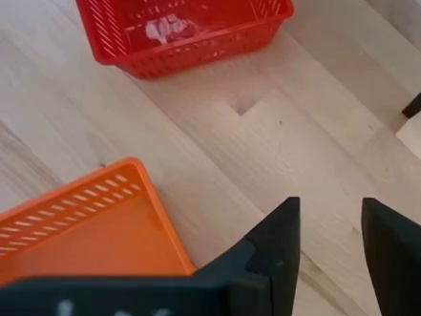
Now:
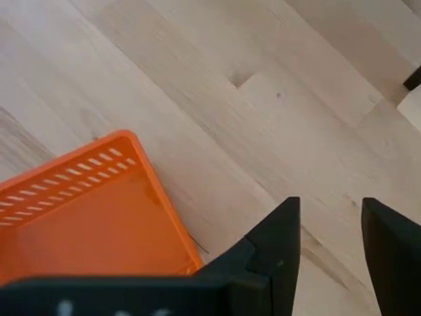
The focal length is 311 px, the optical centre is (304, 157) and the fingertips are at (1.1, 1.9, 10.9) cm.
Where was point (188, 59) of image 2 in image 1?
[195, 89]
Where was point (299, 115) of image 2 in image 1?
[300, 142]
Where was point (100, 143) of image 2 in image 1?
[107, 170]
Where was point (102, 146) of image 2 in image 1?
[109, 173]
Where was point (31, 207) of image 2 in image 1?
[36, 232]
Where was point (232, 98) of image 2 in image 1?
[236, 126]
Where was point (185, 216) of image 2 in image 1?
[188, 241]
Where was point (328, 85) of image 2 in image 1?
[329, 113]
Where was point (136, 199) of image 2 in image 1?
[140, 224]
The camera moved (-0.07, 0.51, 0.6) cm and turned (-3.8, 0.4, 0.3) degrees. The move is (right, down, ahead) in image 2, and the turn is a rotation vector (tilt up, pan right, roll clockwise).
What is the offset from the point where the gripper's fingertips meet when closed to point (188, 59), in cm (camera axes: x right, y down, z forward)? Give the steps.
Same point in image 1: (195, 89)
Lens distortion: small
Corrected for the turn = (195, 89) rotated by (3.8, -0.4, -0.3) degrees = (190, 67)
Shift in y = 67 - 59 = 8 px, too small to triangulate
Depth by eye ~ 26.9 cm
Right of the camera = (x - centre x) * depth / focal length = (188 - 304) * 26.9 / 311 = -10.0 cm
Down from the camera = (y - centre y) * depth / focal length = (59 - 157) * 26.9 / 311 = -8.5 cm
From the fingertips = (right, down, depth) - fingertips = (-10.0, -8.5, 26.9) - (1.1, 1.9, 10.9) = (-11.1, -10.4, 16.0) cm
If I closed now, would that point be between the fingertips? no
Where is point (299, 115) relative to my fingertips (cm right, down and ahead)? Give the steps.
Same point in image 1: (300, 142)
Lens distortion: small
Corrected for the turn = (300, 142) rotated by (3.8, -0.4, -0.3) degrees = (298, 121)
Shift in y = 121 - 115 = 6 px, too small to triangulate
Depth by eye ~ 28.0 cm
Right of the camera = (x - centre x) * depth / focal length = (299 - 304) * 28.0 / 311 = -0.5 cm
Down from the camera = (y - centre y) * depth / focal length = (115 - 157) * 28.0 / 311 = -3.8 cm
From the fingertips = (right, down, depth) - fingertips = (-0.5, -3.8, 28.0) - (1.1, 1.9, 10.9) = (-1.6, -5.7, 17.1) cm
If I closed now, would that point be between the fingertips? no
